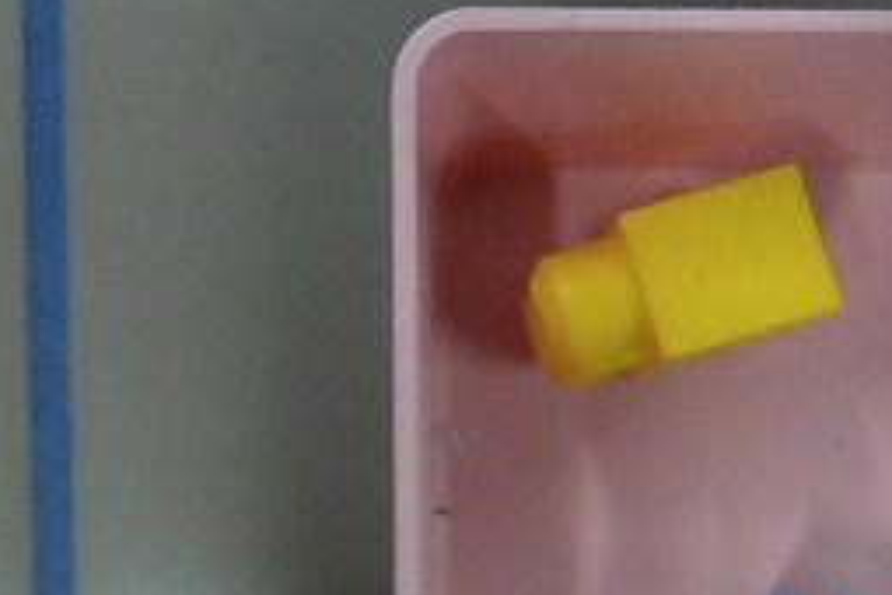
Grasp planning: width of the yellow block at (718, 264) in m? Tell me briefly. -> The breadth of the yellow block at (718, 264) is about 0.033 m.
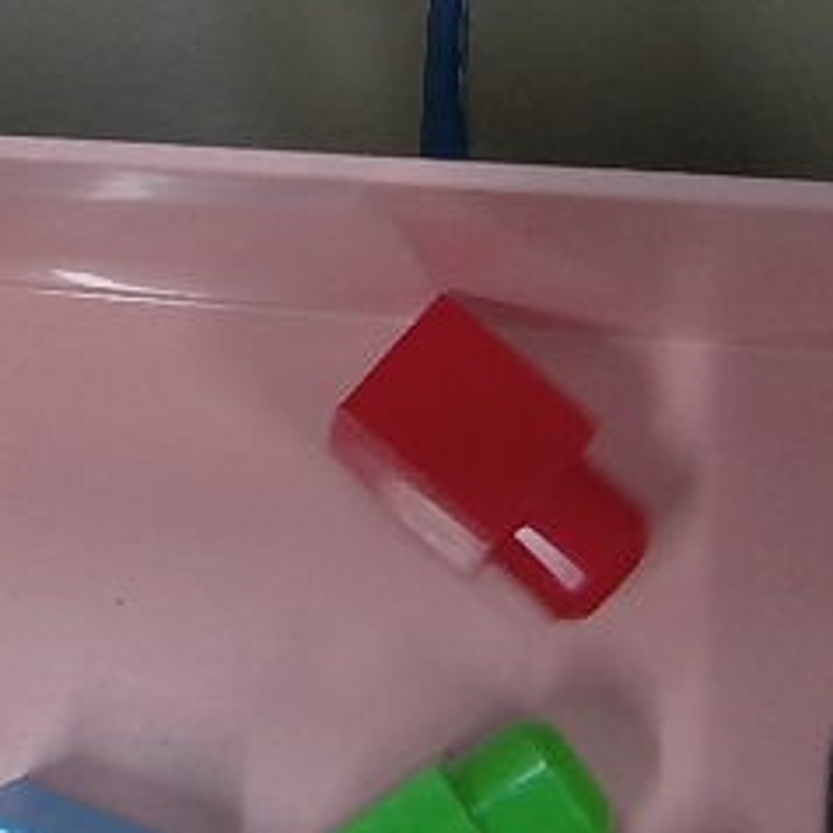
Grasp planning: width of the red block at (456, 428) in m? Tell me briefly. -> The breadth of the red block at (456, 428) is about 0.038 m.
